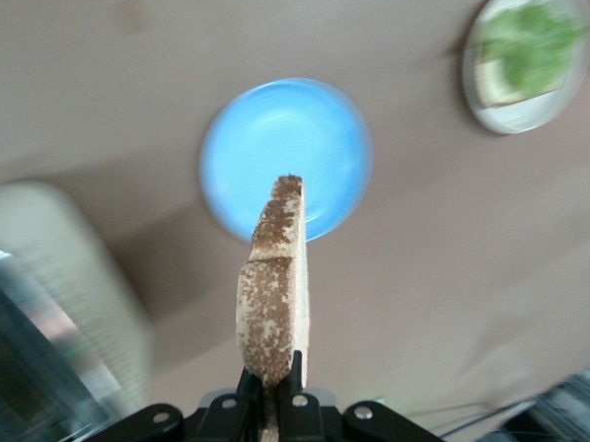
Q1. Guess how far the point at (x=182, y=367) is from the lens. Reply in plain English.
A1. The point at (x=182, y=367) sits about 0.516 m away.

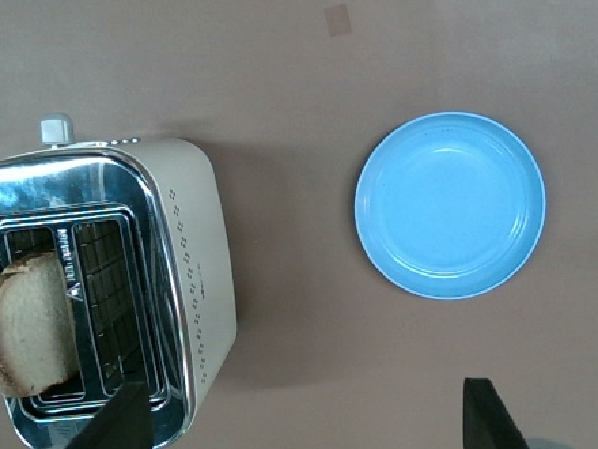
Q2. Guess how far the point at (x=582, y=422) is from the lens. Reply in plain English.
A2. The point at (x=582, y=422) sits about 0.595 m away.

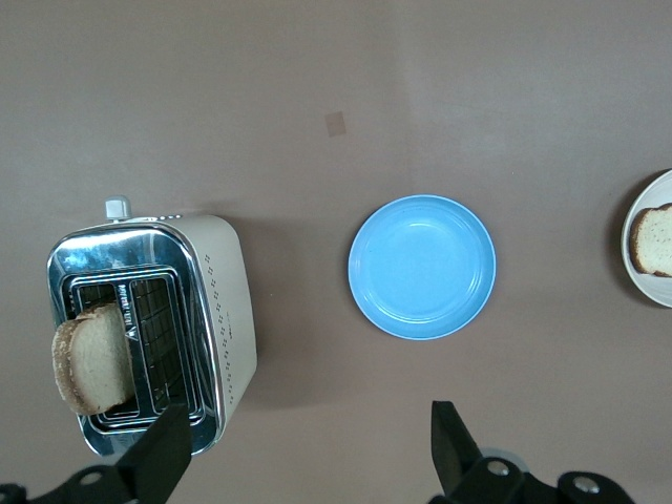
Q3. Guess how far the point at (x=389, y=351) is from the lens. Reply in plain English.
A3. The point at (x=389, y=351) sits about 0.588 m away.

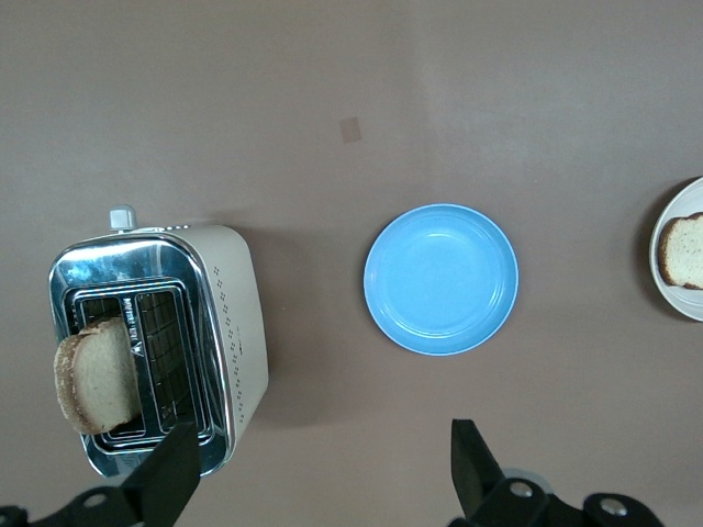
Q4. Guess how far the point at (x=240, y=213) is from the lens. Reply in plain English.
A4. The point at (x=240, y=213) sits about 0.560 m away.

